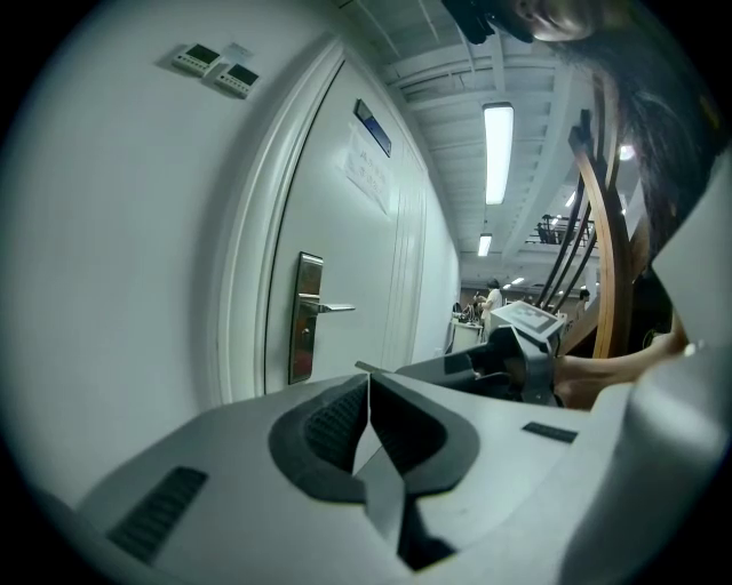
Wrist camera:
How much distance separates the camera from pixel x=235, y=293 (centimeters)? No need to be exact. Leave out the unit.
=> 26
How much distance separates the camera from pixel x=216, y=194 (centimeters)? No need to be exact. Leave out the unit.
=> 22
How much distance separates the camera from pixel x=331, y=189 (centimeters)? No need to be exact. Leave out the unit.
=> 45
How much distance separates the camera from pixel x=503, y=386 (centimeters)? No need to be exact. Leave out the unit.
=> 11
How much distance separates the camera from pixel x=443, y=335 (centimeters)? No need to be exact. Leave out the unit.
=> 261
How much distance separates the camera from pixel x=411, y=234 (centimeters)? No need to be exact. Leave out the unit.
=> 99
